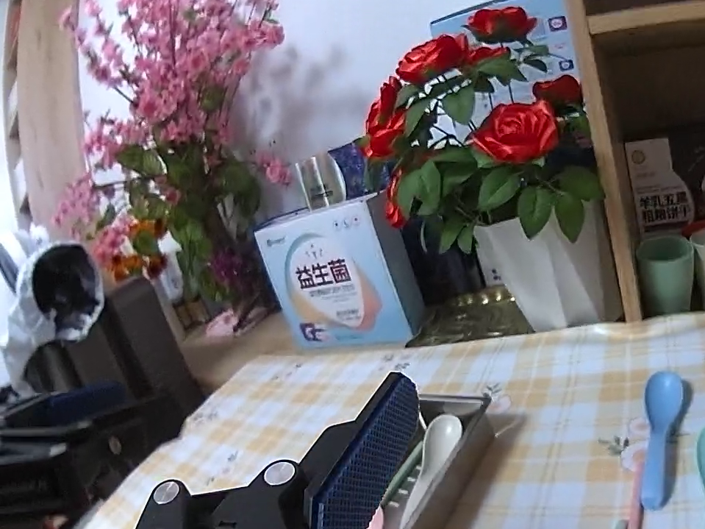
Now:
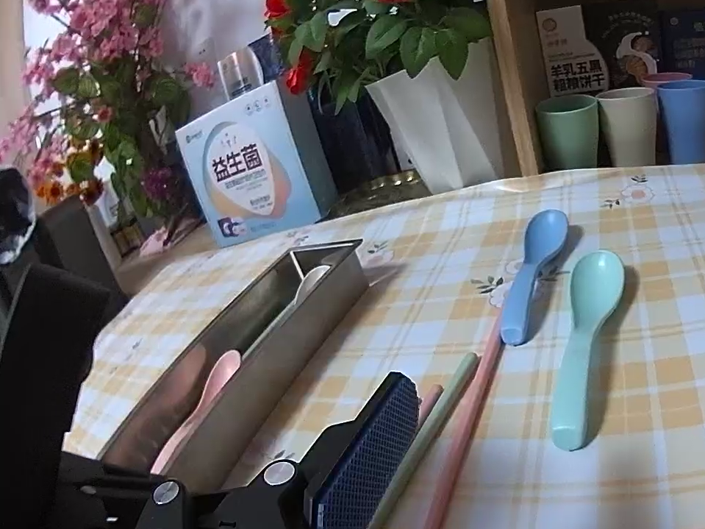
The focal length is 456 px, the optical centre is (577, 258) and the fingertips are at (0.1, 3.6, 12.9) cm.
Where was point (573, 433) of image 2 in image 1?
out of view
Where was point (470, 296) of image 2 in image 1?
[601, 457]
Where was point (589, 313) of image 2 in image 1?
out of view
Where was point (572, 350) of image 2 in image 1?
out of view
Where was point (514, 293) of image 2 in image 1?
[649, 463]
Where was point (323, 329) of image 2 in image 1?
[462, 484]
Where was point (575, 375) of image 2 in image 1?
out of view
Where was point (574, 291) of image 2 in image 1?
[702, 463]
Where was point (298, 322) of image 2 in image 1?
[446, 485]
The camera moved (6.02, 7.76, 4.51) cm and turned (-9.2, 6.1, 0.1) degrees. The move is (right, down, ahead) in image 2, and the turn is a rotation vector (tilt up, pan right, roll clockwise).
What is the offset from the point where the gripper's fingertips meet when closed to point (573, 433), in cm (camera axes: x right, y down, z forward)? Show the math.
Same point in image 1: out of view, so can't triangulate
Depth ≈ 19.4 cm
Right of the camera ≈ -0.2 cm
Down from the camera ≈ 7.9 cm
Offset = (right, down, depth) - fingertips = (-0.2, 7.9, 19.4) - (0.1, 3.6, 12.9) = (-0.3, 4.3, 6.5) cm
If I closed now, would that point be between the fingertips? no
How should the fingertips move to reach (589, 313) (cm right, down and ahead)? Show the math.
Same point in image 1: out of view, so can't triangulate
Depth ≈ 27.0 cm
Right of the camera = (x - centre x) × depth / focal length = (589 - 577) × 27.0 / 456 = 0.7 cm
Down from the camera = (y - centre y) × depth / focal length = (313 - 258) × 27.0 / 456 = 3.3 cm
Offset = (right, down, depth) - fingertips = (0.7, 3.3, 27.0) - (0.1, 3.6, 12.9) = (0.6, -0.3, 14.1) cm
If I closed now, would that point be between the fingertips? no
